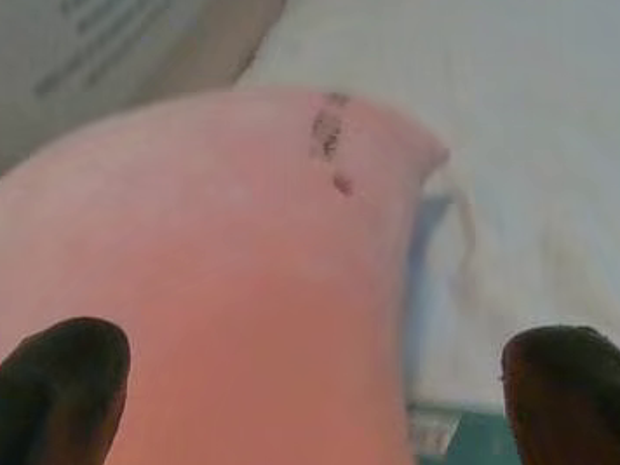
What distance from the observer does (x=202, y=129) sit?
0.337 metres

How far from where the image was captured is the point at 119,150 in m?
0.325

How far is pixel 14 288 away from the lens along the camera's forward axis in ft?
0.795

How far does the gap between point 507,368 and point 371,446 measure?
0.111 metres

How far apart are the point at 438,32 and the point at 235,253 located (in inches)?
23.66

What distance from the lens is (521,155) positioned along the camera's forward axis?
0.519m

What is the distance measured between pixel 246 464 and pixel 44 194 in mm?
167

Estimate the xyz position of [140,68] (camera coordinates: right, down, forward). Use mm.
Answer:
(-167, -159, 698)

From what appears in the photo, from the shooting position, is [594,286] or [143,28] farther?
[143,28]

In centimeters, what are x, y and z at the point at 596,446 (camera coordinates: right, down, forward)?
(3.1, 2.3, 7.6)

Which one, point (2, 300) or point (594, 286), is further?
point (594, 286)

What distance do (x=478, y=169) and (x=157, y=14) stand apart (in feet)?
1.355

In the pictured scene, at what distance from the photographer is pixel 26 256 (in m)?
0.256

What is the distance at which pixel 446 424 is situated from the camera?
28.9 cm

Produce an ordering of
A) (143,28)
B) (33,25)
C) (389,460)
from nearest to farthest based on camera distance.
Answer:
(389,460) < (33,25) < (143,28)

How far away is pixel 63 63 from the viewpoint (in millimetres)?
583

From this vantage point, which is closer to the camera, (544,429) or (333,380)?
(544,429)

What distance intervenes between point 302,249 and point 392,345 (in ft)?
0.155

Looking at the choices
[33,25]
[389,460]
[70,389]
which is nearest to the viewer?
[70,389]

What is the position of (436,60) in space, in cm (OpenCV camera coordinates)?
(12.2, -16.6, 71.8)

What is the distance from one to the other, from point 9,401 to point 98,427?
0.77 inches

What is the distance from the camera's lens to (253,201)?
0.279 m

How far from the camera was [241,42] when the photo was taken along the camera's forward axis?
906mm
